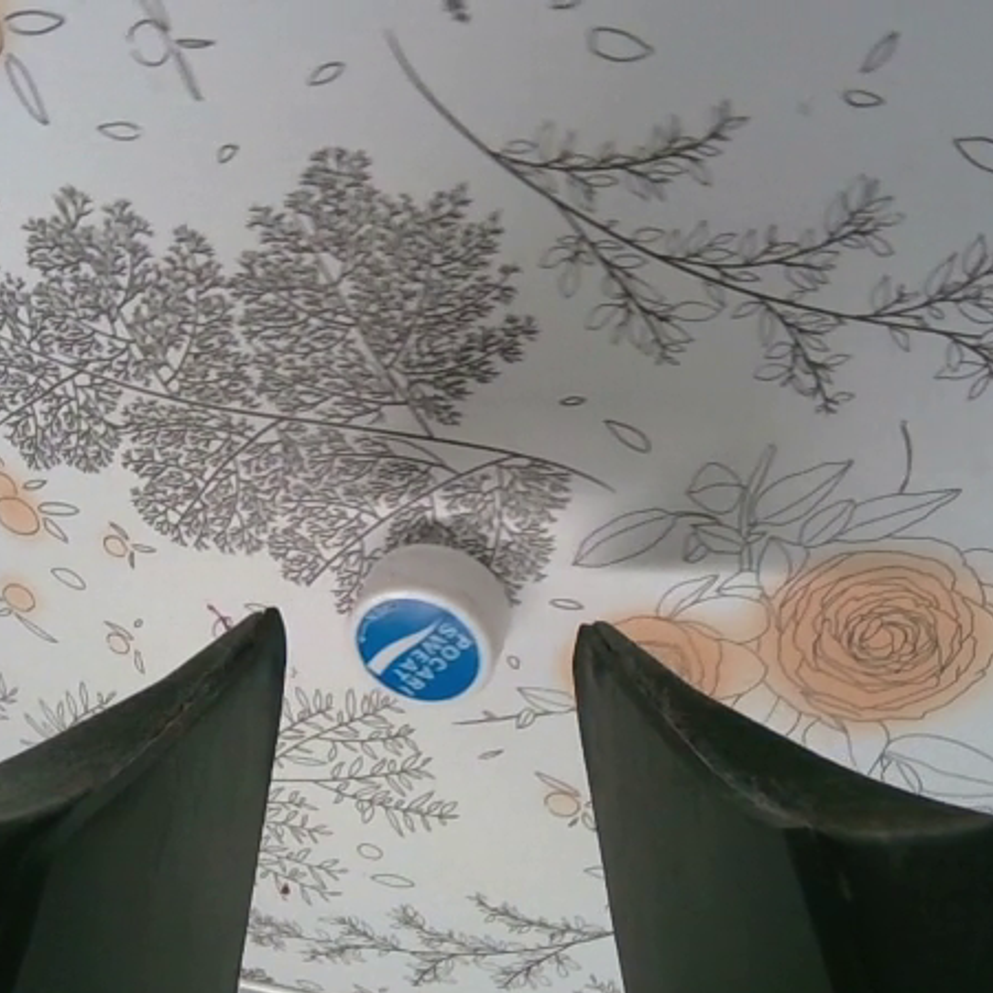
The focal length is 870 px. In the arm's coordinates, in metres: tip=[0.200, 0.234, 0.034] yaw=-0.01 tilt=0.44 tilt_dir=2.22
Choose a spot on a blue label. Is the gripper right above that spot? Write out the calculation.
Blue label: pixel (423, 639)
Where the gripper would land: (445, 601)
Error right in the image ≈ -0.003 m
Error up in the image ≈ -0.009 m
Image right, in the arm's axes = (cos(yaw), sin(yaw)) = (cos(-0.01), sin(-0.01)) = (1.000, -0.010)
Image up, in the arm's axes = (-sin(yaw), cos(yaw)) = (0.010, 1.000)
Move = error right × image right + error up × image up = -0.003 × (1.000, -0.010) + (-0.009) × (0.010, 1.000) = (-0.003, -0.009) m
New position = tip + move = (0.200, 0.234) + (-0.003, -0.009) = (0.197, 0.225) m
Length of the move = √((-0.003)² + (-0.009)²) = 0.009 m
Lined up (within 0.02 m)? 0.009 < 0.02, so yes
